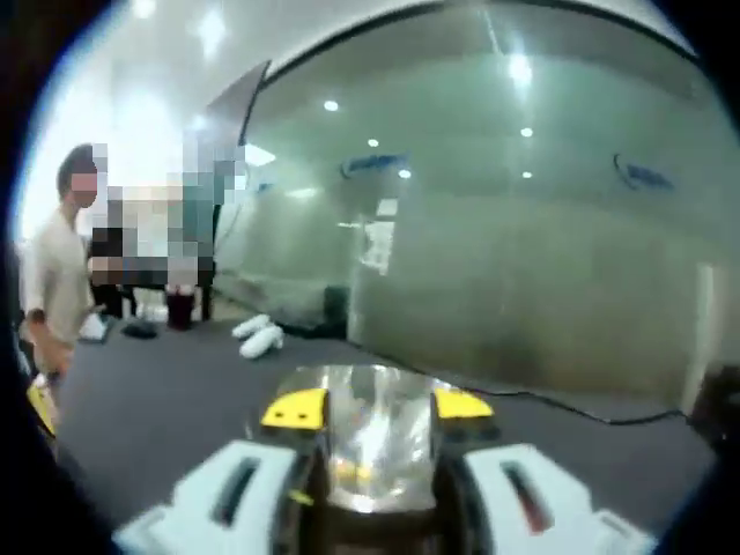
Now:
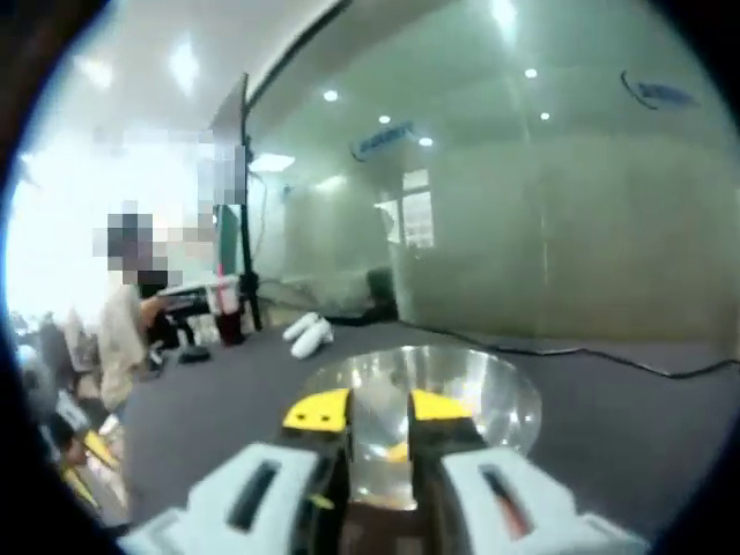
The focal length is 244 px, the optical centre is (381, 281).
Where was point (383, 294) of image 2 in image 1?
[335, 312]
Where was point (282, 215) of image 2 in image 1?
[252, 211]
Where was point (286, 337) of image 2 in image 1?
[236, 333]
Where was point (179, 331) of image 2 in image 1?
[124, 300]
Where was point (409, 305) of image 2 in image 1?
[360, 329]
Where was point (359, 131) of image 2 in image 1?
[348, 148]
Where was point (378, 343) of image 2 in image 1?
[331, 358]
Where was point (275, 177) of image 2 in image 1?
[253, 171]
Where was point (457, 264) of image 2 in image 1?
[414, 296]
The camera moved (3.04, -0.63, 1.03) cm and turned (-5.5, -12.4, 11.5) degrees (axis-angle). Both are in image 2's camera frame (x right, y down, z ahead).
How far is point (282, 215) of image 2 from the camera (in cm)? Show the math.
Same point in image 1: (252, 211)
Lens distortion: too large to triangulate
Depth by eye ≈ 112.7 cm
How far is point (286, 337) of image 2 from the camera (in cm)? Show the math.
Same point in image 1: (236, 333)
Lens distortion: too large to triangulate
Depth by eye ≈ 56.9 cm
